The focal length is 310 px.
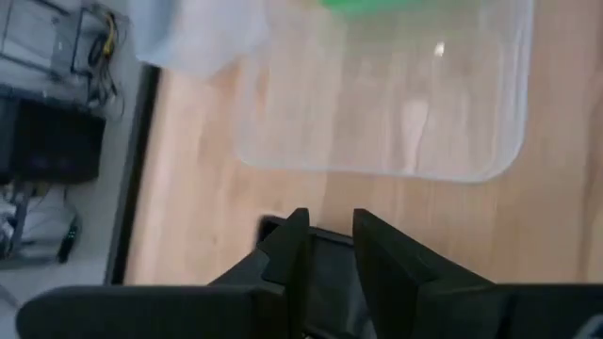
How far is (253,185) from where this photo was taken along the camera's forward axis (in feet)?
1.110

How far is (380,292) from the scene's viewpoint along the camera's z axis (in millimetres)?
79

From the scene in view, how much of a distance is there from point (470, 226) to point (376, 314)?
178 millimetres

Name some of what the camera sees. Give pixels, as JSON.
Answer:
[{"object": "clear basket", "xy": [386, 104]}]

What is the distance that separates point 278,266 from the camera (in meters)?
0.065

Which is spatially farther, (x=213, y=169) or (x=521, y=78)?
(x=213, y=169)

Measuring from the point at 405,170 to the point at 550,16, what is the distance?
14.9 cm

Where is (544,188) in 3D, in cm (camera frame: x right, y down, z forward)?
(16.4, 1.1, 20.7)

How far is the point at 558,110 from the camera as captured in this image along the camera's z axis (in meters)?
0.208

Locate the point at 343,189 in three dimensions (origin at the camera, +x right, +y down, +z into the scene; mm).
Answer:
(36, 16, 283)

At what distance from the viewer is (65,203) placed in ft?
7.615

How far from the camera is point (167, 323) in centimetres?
3.6

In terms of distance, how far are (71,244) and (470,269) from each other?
2749 millimetres

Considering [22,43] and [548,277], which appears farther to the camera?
[22,43]

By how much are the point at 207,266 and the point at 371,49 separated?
29.7 cm

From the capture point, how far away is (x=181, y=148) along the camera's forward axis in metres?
0.412

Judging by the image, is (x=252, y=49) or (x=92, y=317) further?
(x=252, y=49)

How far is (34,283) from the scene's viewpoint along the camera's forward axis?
2432 mm
